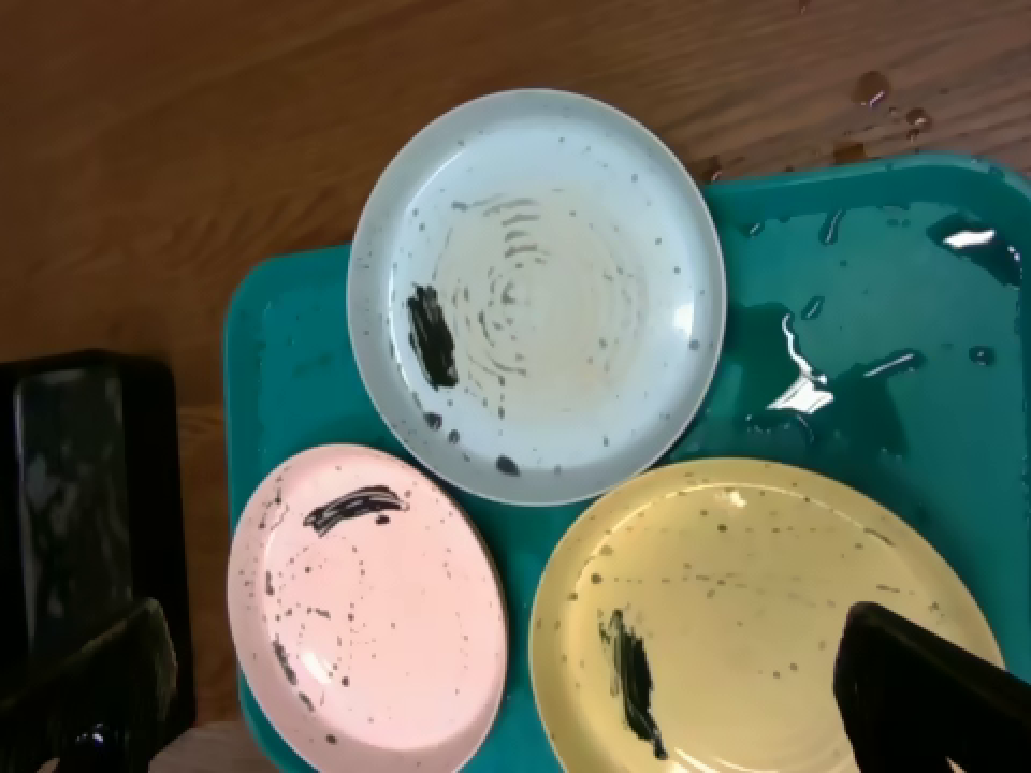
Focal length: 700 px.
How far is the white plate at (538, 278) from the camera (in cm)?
31.6
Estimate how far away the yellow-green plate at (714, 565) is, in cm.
27.8
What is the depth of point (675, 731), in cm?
31.2
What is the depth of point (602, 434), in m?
0.322
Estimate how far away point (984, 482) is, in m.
0.261
